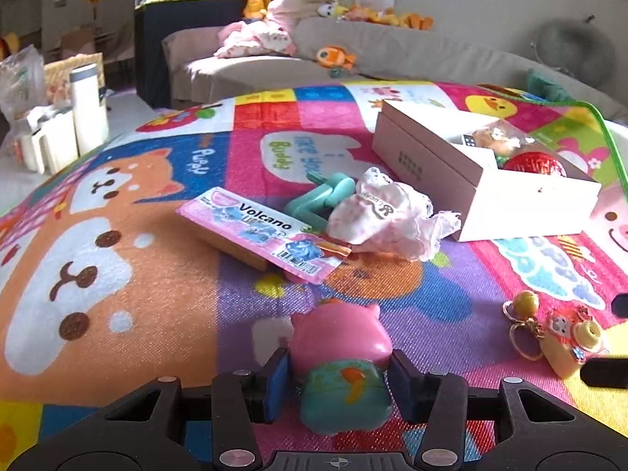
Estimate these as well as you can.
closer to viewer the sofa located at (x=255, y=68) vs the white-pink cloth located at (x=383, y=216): white-pink cloth
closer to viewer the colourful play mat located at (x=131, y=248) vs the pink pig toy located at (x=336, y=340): pink pig toy
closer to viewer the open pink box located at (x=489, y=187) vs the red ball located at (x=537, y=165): open pink box
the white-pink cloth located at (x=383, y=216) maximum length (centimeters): 6.7
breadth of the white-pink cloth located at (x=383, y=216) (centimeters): 4.8
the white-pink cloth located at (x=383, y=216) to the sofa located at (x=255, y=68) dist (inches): 57.9
